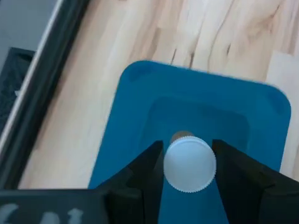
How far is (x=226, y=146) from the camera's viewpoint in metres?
0.092

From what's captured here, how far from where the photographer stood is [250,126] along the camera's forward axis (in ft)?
0.635

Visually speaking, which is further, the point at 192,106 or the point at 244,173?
the point at 192,106

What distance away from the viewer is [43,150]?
0.244 metres

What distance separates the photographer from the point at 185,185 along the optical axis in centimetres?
9.4

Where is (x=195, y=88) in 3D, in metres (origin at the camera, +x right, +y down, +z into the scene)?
(0.042, -0.021, 0.179)

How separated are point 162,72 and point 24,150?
0.601 ft

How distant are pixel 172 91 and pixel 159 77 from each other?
0.096 feet

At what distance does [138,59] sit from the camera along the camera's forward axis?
0.782 feet

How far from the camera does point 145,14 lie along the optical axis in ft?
0.813

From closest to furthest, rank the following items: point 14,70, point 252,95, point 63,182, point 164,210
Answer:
point 252,95 < point 164,210 < point 63,182 < point 14,70

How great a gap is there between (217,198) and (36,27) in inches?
60.22

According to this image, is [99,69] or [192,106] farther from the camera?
[99,69]

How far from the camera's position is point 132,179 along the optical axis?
0.065 m

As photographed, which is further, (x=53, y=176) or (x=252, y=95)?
(x=53, y=176)

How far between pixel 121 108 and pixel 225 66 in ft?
0.401

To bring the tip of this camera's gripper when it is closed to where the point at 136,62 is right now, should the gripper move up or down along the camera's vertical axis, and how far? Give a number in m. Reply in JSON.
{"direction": "up", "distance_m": 0.060}

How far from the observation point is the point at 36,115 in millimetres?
243

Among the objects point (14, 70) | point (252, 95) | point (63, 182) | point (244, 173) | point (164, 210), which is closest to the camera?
point (244, 173)

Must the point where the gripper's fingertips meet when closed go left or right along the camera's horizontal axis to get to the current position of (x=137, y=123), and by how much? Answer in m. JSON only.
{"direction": "left", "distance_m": 0.032}

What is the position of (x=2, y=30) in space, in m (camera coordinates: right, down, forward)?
(-0.962, -0.538, 1.418)

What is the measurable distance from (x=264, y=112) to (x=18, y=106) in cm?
25.5

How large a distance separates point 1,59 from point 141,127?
152.4 cm

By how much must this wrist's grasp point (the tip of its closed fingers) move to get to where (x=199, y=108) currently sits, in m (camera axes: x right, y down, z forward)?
(0.032, -0.025, 0.102)

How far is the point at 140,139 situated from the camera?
217 mm

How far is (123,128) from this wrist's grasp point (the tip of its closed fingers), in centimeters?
8.8

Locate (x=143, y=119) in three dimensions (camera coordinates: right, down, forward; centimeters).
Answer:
(-0.6, 0.8, 21.3)
